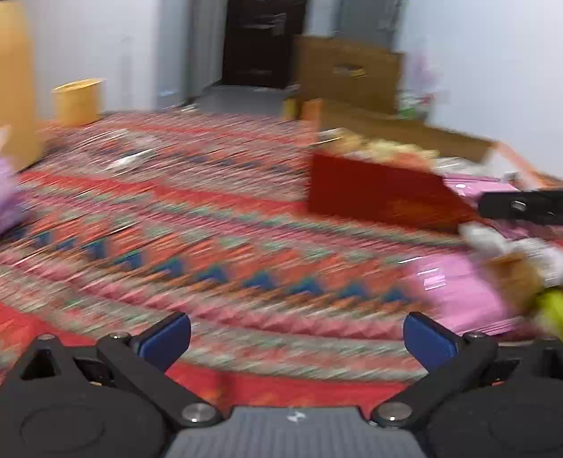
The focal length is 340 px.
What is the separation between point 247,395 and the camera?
17.1 cm

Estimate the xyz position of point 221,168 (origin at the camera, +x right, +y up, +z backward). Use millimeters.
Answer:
(-75, 74, -407)

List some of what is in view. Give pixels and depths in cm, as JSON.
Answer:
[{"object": "red box", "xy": [381, 198], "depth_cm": 31.8}, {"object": "yellow cup", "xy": [76, 102], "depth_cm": 50.7}]

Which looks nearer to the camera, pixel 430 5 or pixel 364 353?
pixel 364 353

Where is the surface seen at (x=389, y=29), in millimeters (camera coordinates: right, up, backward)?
(932, 1766, -2467)

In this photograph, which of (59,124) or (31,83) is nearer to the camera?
(31,83)

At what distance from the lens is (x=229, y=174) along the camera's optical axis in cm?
39.7

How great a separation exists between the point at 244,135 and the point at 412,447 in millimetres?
511

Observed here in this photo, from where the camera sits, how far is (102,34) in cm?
210.4

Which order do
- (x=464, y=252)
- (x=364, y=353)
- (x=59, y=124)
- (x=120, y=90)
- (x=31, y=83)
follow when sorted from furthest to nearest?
(x=120, y=90)
(x=59, y=124)
(x=31, y=83)
(x=464, y=252)
(x=364, y=353)

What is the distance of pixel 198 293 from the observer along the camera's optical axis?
232mm

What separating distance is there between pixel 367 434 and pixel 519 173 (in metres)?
0.504

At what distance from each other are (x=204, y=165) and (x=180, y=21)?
9.814 ft

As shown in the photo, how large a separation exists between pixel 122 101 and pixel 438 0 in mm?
2515

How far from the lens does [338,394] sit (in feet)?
0.578

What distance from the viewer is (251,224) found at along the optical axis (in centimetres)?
31.1

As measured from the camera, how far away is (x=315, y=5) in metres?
3.780

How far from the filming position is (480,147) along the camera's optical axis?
1.593 feet
